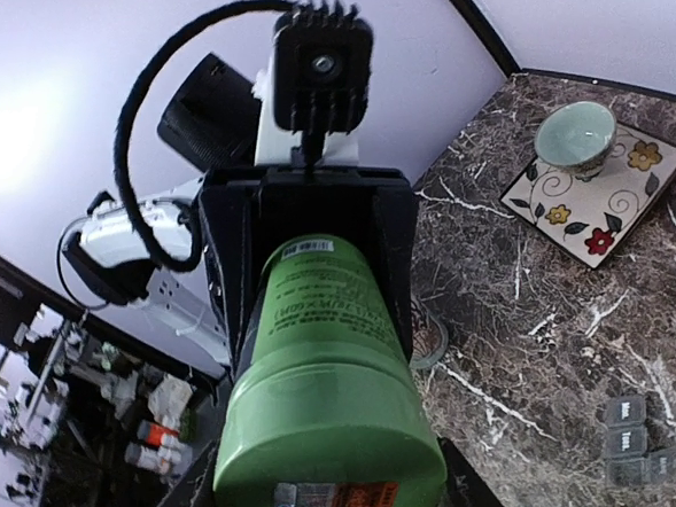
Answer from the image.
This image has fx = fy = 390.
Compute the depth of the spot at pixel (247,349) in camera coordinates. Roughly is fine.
10 cm

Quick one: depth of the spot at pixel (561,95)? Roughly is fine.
58 cm

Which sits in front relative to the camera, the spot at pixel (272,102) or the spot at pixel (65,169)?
the spot at pixel (272,102)

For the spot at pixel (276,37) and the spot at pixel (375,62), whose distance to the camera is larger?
the spot at pixel (375,62)

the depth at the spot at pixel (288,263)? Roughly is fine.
13 cm

